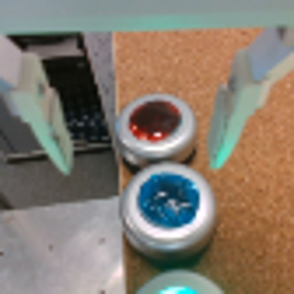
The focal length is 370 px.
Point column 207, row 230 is 31 mm above the table.
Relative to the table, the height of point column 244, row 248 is 0 mm.
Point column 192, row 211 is 40 mm above the table.
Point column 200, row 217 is 36 mm above the table.
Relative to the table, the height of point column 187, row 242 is 33 mm.
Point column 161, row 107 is 42 mm above the table.
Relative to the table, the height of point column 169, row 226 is 39 mm.
